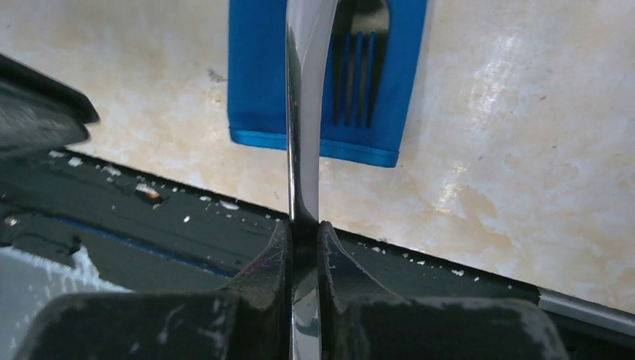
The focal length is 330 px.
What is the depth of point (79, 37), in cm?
19.8
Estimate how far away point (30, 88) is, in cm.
10.5
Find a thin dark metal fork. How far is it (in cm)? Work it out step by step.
Location: (362, 15)
Opposite edges: (333, 63), (383, 63)
Span in the image = 383 - 333 = 50 px
Actual span ≈ 2.4 cm
Distance = focal length * actual span / span in the image = 330 * 2.4 / 50 = 15.8 cm
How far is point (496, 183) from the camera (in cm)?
17.8
